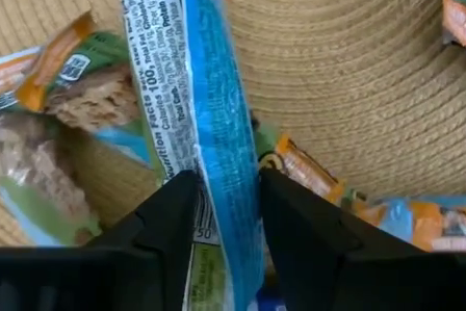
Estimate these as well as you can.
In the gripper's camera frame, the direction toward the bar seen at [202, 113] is up.
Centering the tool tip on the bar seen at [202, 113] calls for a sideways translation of 0.9 cm to the left.
